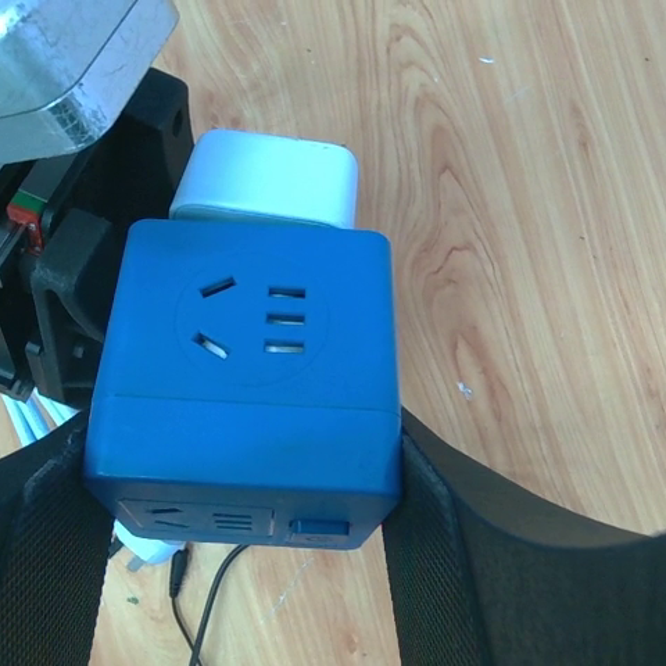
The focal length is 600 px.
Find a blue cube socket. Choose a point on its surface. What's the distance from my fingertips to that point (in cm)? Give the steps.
Where the fingertips would meet: at (251, 408), depth ≈ 14.9 cm
Blue cube socket: at (242, 454), depth ≈ 10.5 cm
Forward = object depth - fingertip depth = 10.5 - 14.9 = -4.4 cm
Right of the fingertips ≈ 0.0 cm
Down from the fingertips ≈ 0.2 cm
Total distance = sqrt(forward^2 + right^2 + down^2) = sqrt((-4.4)^2 + 0.0^2 + 0.2^2) = 4.4 cm
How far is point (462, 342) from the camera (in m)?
0.30
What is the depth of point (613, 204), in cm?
29.2
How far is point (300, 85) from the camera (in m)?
0.30
